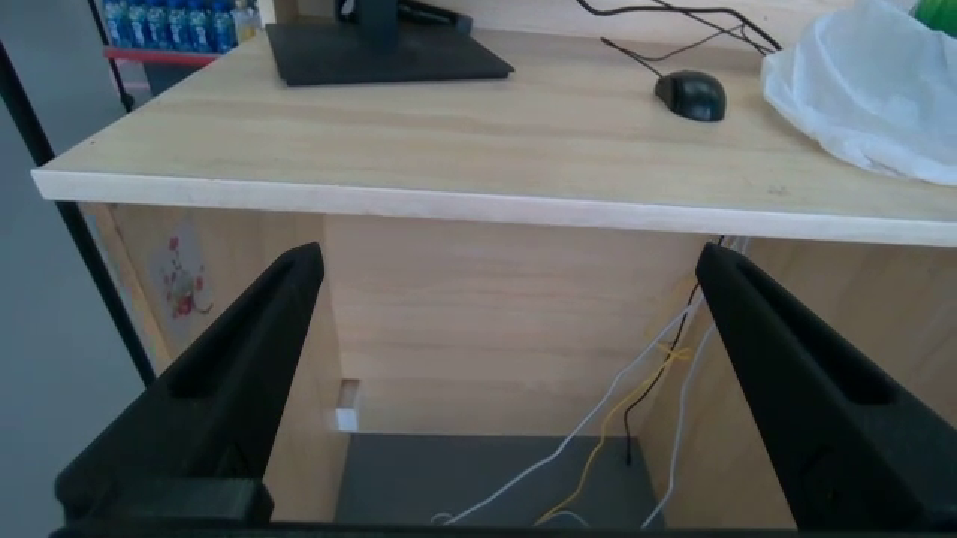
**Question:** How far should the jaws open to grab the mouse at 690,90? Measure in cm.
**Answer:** About 5.7 centimetres, judging by the image.

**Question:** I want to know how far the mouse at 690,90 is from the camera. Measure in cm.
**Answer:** The camera is 42.8 centimetres from the mouse at 690,90.

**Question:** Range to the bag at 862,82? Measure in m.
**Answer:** The depth is 0.367 metres.

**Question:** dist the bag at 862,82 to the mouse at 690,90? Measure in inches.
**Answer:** About 4.9 inches apart.

